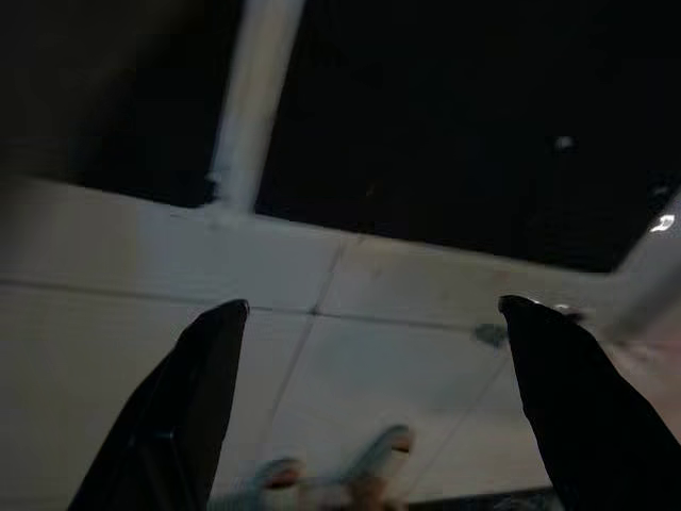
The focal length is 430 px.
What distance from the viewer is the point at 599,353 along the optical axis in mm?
85

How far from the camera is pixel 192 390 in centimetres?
7.5

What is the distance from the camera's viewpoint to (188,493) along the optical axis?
0.241 feet

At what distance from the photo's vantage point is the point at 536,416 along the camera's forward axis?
0.303 feet

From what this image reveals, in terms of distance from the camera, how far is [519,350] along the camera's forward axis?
10.3cm

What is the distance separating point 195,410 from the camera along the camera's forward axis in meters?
0.074
